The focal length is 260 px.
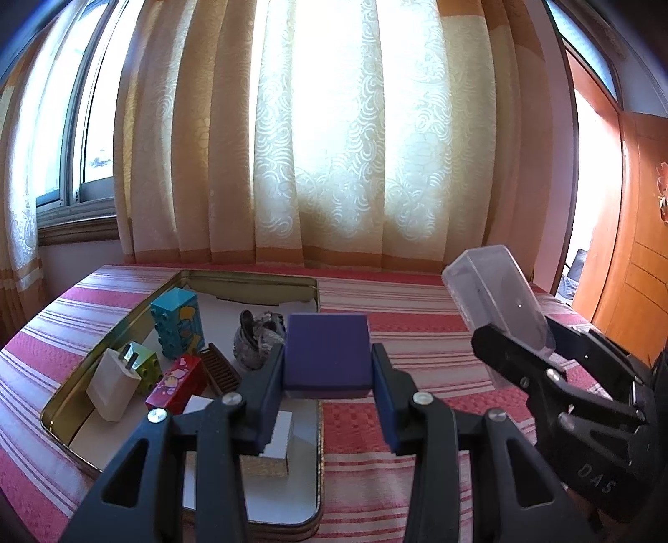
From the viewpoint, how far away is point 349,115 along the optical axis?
377 mm

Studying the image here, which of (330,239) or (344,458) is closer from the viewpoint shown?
(344,458)

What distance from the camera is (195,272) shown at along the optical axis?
0.317 m

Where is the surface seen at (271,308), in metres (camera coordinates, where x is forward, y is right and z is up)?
(0.329, -0.073, -0.030)

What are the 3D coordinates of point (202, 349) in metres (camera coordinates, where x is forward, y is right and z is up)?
(0.238, -0.129, -0.066)

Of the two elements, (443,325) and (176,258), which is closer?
(443,325)

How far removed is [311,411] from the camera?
186 millimetres

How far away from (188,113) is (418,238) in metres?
0.515

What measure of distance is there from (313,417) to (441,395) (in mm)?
127

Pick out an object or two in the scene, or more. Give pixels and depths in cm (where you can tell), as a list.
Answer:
- brown comb (221, 370): 19.8 cm
- orange wooden door (639, 251)
- blue block (178, 320): 19.8 cm
- white charger (112, 386)
- window (79, 146)
- white-topped box (274, 445)

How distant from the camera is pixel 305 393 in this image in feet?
0.323

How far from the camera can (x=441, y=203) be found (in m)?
0.460

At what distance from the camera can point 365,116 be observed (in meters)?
0.369

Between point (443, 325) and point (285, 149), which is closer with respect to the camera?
point (443, 325)

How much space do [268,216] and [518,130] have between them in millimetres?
596

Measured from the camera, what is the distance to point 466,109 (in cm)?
39.7

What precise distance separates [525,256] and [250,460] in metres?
0.758

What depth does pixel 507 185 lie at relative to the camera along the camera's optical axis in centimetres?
44.3
